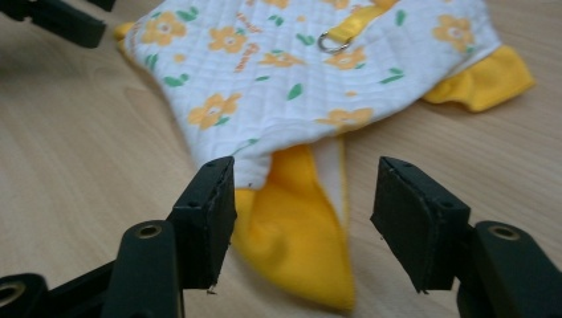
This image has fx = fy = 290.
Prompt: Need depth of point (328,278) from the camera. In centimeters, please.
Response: 11.9 centimeters.

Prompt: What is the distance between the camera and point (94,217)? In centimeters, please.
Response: 15.1 centimeters.

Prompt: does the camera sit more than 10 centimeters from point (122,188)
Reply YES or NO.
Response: YES.

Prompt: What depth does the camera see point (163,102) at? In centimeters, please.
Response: 20.0 centimeters.

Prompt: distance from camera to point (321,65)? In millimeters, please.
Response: 195 millimeters.

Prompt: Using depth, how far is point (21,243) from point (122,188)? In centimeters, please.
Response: 5.2 centimeters.

